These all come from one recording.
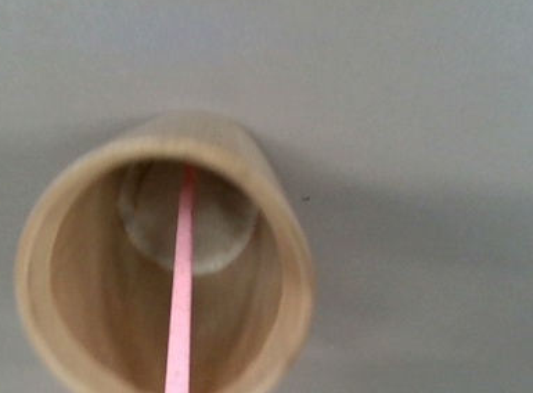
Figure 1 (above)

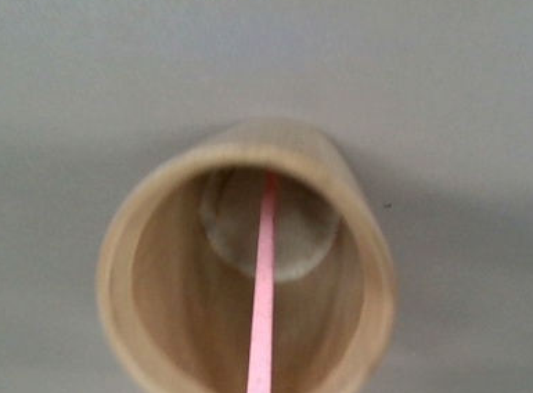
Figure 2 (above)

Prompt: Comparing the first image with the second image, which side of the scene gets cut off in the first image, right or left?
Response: left

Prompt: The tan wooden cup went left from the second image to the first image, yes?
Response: yes

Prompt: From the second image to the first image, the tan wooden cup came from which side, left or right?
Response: right

